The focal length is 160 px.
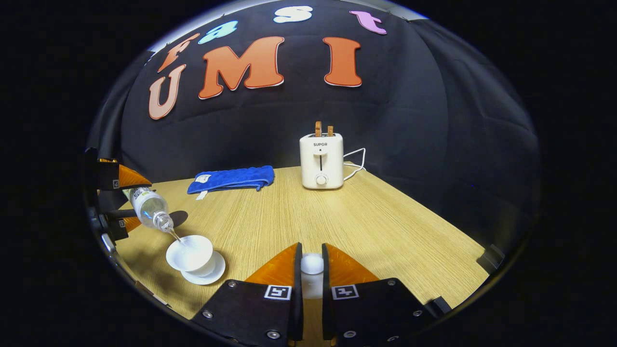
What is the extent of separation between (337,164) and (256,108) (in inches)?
15.77

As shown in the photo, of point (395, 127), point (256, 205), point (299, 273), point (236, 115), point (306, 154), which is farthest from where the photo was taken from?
point (395, 127)

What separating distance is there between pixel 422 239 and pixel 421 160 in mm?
515

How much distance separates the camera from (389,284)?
5.9cm

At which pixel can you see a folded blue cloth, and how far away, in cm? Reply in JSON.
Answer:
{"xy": [234, 178], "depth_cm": 49.8}

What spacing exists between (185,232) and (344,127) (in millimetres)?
683

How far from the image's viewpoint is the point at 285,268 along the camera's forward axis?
94 millimetres

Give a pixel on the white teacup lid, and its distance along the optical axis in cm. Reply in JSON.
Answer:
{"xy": [312, 264], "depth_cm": 10.9}

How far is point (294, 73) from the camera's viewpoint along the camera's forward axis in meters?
0.466

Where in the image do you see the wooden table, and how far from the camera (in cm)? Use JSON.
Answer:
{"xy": [385, 226], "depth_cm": 25.3}

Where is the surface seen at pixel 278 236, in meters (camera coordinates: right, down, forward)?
(-0.054, 0.120, 0.254)

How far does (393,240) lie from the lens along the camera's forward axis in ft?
0.697

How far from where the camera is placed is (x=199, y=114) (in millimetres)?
474

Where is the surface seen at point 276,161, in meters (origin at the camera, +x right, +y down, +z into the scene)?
(-0.140, -0.077, 0.646)

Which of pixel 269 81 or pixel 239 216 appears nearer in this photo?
pixel 239 216

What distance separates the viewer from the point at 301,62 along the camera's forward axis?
1.451 ft

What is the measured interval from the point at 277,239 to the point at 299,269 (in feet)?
0.556

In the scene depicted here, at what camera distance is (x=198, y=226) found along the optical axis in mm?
267

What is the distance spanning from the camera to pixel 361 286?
0.063 meters

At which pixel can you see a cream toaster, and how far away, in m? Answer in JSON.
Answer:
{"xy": [321, 160], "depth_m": 0.413}

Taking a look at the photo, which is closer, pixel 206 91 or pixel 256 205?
pixel 256 205
